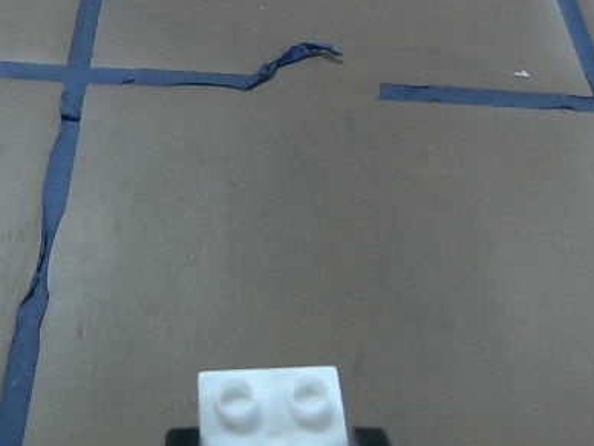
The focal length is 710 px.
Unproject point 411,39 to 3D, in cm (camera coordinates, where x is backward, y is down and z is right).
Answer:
(-34.7, -8.9, 5.5)

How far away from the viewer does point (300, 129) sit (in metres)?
0.307

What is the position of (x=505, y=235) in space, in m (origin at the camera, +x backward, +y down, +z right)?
(-0.291, 0.005, 0.082)

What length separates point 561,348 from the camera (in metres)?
0.266

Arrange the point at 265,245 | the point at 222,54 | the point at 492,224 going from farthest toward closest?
the point at 222,54 > the point at 492,224 > the point at 265,245

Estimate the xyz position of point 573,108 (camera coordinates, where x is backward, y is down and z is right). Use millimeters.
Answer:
(-335, -52, 125)

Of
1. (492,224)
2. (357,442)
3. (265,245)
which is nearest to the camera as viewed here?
(357,442)

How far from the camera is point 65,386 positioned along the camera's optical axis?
231 mm

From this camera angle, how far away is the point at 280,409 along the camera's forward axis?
15.6 centimetres

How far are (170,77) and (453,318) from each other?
0.158m

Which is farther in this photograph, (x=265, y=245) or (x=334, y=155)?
(x=334, y=155)

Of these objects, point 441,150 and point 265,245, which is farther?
point 441,150

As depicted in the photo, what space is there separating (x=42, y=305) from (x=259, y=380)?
0.120 metres

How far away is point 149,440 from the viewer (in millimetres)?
226

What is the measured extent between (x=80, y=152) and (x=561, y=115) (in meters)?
0.214

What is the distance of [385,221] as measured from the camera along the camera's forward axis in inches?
11.27

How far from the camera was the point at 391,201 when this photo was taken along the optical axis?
0.958 ft

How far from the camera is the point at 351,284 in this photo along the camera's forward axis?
268mm

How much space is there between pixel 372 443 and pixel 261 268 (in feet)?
0.399

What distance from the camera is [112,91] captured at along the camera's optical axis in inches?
11.98

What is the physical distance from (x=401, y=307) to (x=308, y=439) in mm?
120

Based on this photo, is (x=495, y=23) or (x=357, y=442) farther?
(x=495, y=23)

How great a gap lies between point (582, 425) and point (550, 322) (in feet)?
0.124
